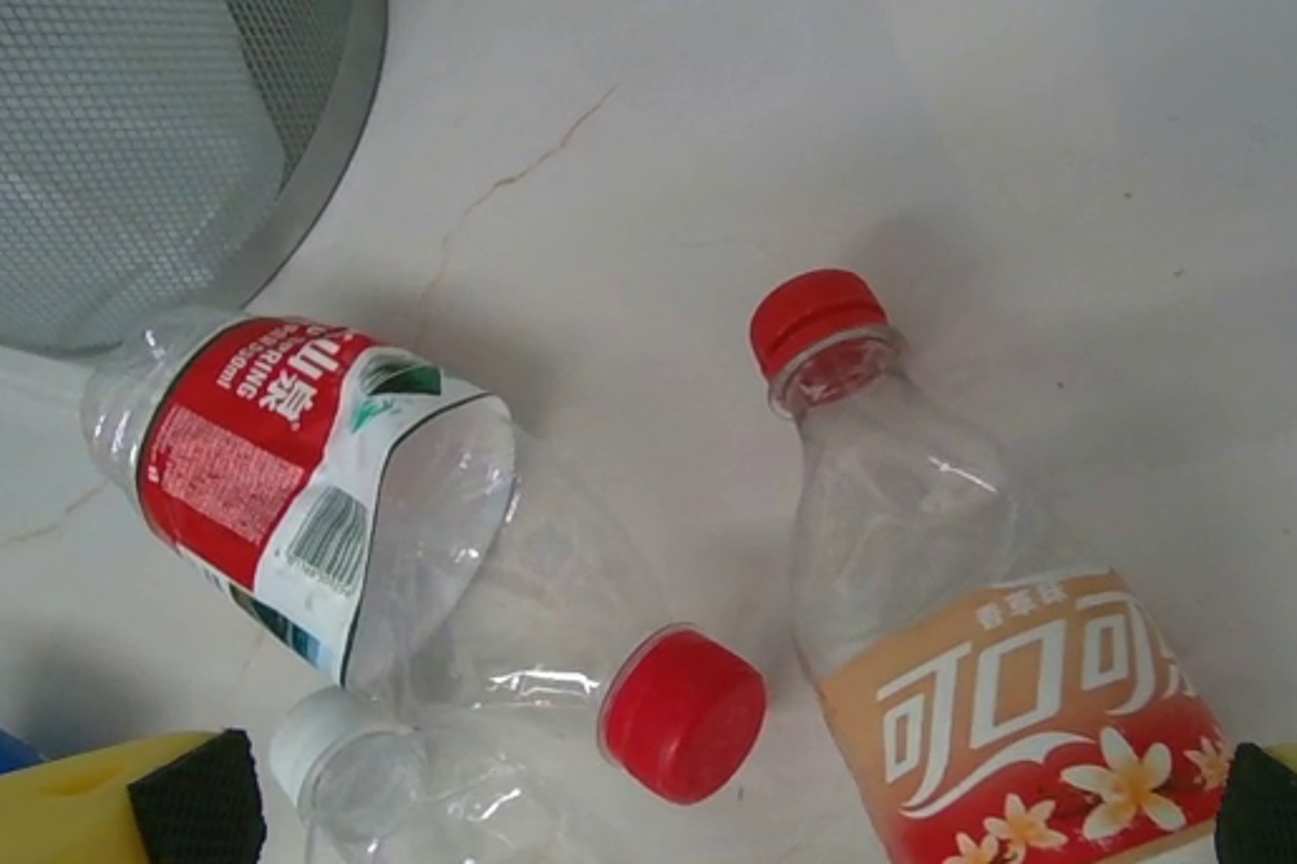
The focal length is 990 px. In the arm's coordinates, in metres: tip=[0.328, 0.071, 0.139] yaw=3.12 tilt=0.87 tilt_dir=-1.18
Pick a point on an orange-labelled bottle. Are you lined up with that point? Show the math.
Orange-labelled bottle: pixel (1008, 739)
Where the gripper would land if it went straight down: (926, 775)
Error right in the image ≈ 0.013 m
Error up in the image ≈ 0.005 m
Image right, in the arm's axes = (cos(yaw), sin(yaw)) = (cos(3.12), sin(3.12)) = (-1.000, 0.022)
Image up, in the arm's axes = (-sin(yaw), cos(yaw)) = (-0.022, -1.000)
Move = error right × image right + error up × image up = 0.013 × (-1.000, 0.022) + 0.005 × (-0.022, -1.000) = (-0.013, -0.005) m
Target = tip + move = (0.328, 0.071) + (-0.013, -0.005) = (0.315, 0.066) m
Distance to move = √((-0.013)² + (-0.005)²) = 0.014 m
Lined up (within 0.02 m)? 0.014 < 0.02, so yes
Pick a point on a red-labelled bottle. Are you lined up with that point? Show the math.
Red-labelled bottle: pixel (280, 462)
Where the gripper would land if it went straight down: (926, 775)
Error right in the image ≈ -0.174 m
Error up in the image ≈ 0.074 m
Image right, in the arm's axes = (cos(yaw), sin(yaw)) = (cos(3.12), sin(3.12)) = (-1.000, 0.022)
Image up, in the arm's axes = (-sin(yaw), cos(yaw)) = (-0.022, -1.000)
Move = error right × image right + error up × image up = -0.174 × (-1.000, 0.022) + 0.074 × (-0.022, -1.000) = (0.172, -0.078) m
Target = tip + move = (0.328, 0.071) + (0.172, -0.078) = (0.500, -0.007) m
Distance to move = √(0.172² + (-0.078)²) = 0.189 m
Lined up (within 0.02 m)? 0.189 ≥ 0.02, so no
